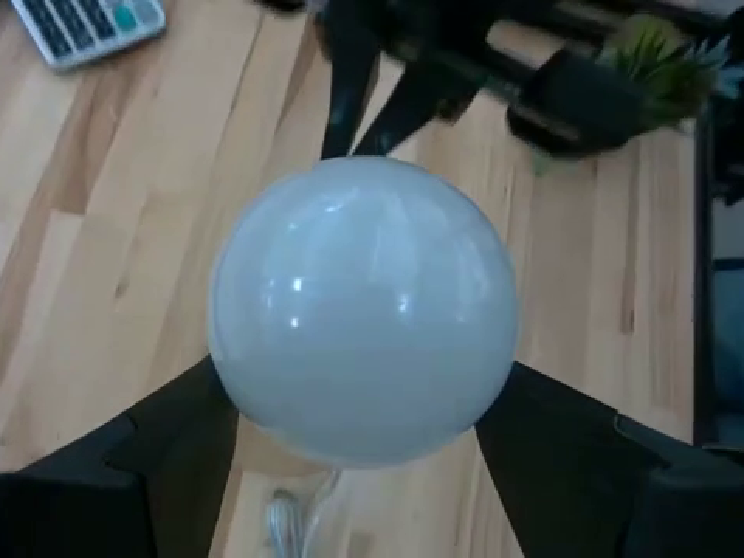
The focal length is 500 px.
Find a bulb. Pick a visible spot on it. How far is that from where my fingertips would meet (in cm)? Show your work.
Where the fingertips would meet: pixel (356, 370), depth ≈ 11.0 cm
Bulb: pixel (365, 307), depth ≈ 8.0 cm
Forward = object depth − fingertip depth = 8.0 − 11.0 = -3.0 cm
Right of the fingertips ≈ -0.1 cm
Down from the fingertips ≈ -1.5 cm
Total distance = √(forward² + right² + down²) = √((-3.0)² + (-0.1)² + (-1.5)²) = 3.4 cm
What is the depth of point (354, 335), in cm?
8.0
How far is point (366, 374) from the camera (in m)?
0.08
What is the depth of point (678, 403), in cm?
45.3
